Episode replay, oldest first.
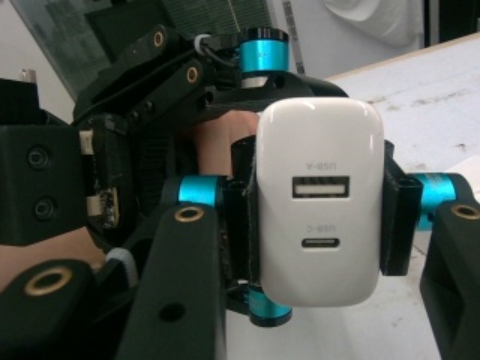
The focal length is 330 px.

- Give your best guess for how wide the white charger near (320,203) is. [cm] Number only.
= 3.3
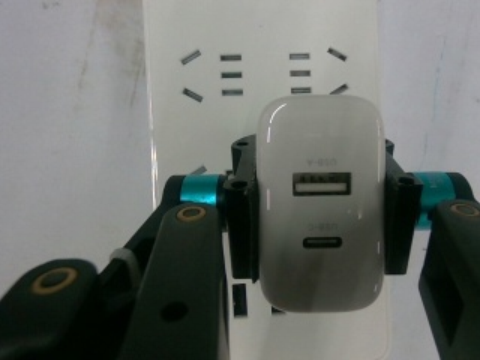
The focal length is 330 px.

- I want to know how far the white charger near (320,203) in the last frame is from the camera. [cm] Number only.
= 8.7
